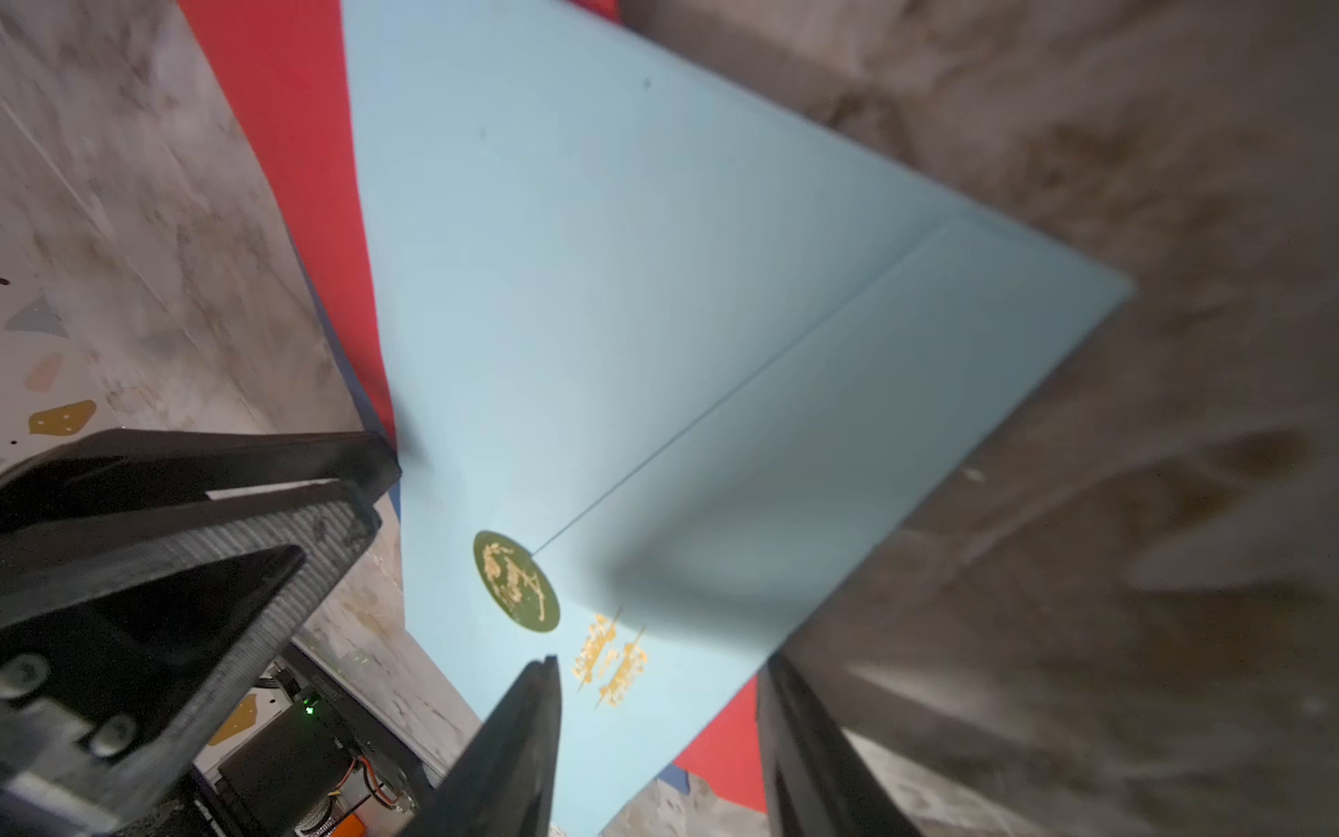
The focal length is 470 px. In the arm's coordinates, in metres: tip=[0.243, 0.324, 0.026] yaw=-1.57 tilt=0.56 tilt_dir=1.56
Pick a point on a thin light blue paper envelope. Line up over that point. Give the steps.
Thin light blue paper envelope: pixel (713, 333)
Spot straight below the gripper: (688, 644)
Offset right in the image ≈ 0.003 m
Offset up in the image ≈ 0.067 m
Image right, in the arm's axes = (cos(yaw), sin(yaw)) = (cos(-1.57), sin(-1.57)) = (0.001, -1.000)
Image up, in the arm's axes = (-sin(yaw), cos(yaw)) = (1.000, 0.001)
Move = offset right × image right + offset up × image up = 0.003 × (0.001, -1.000) + 0.067 × (1.000, 0.001) = (0.067, -0.003) m
Goal = tip + move = (0.243, 0.324) + (0.067, -0.003) = (0.310, 0.321) m
Length of the move = √(0.067² + (-0.003)²) = 0.067 m
Lined up to begin with (within 0.02 m)? 0.067 ≥ 0.02, so no
